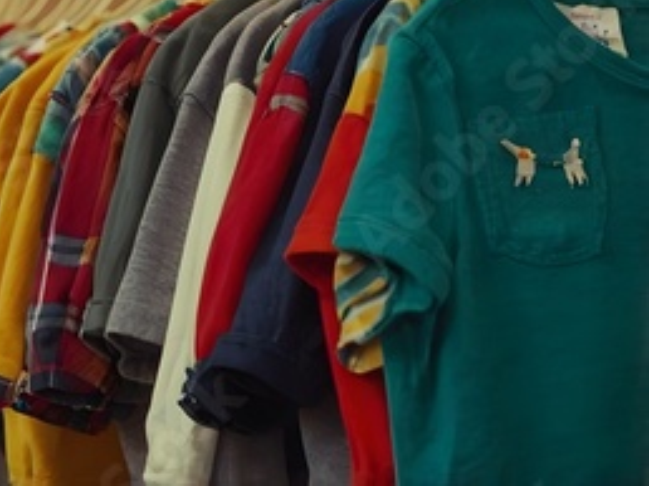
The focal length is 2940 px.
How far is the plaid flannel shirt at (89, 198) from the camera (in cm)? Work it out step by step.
Endpoints: (155, 22), (56, 402)
Physical size ≈ 28.3 cm
Size in pixels = sqrt((155 - 56)^2 + (402 - 22)^2) = 393 px
Depth = focal length * physical size / size in pixels = 2940 * 28.3 / 393 = 211.7 cm
